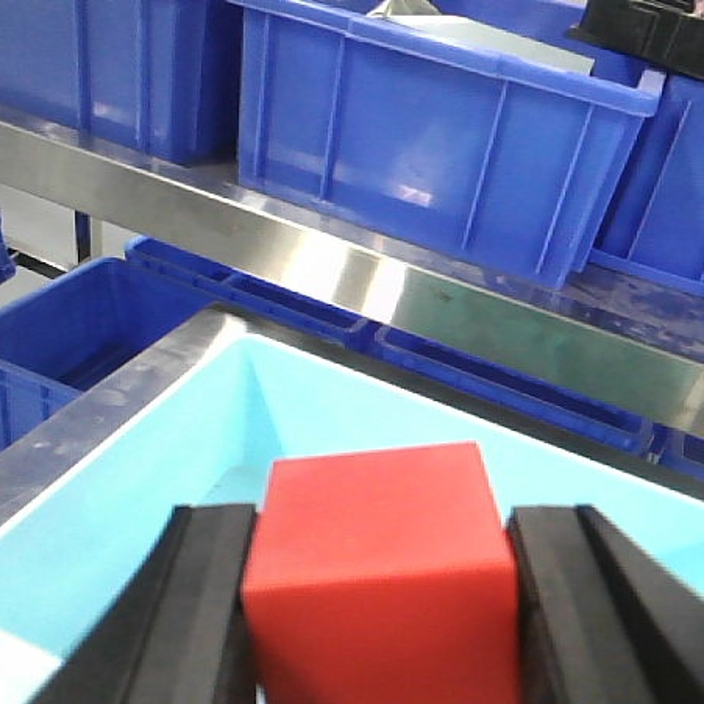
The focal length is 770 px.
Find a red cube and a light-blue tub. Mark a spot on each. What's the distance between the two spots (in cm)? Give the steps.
Red cube: pixel (381, 592), depth: about 9.4 cm
Light-blue tub: pixel (21, 600), depth: about 34.6 cm
Difference across the image: about 17.9 cm
Depth difference = 34.6 - 9.4 = 25.2 cm
Total distance = sqrt(difference across the image^2 + depth difference^2) = sqrt(17.9^2 + 25.2^2) = 30.9 cm
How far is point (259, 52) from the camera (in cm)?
64.8
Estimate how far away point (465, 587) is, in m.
0.095
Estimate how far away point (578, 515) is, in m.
0.105
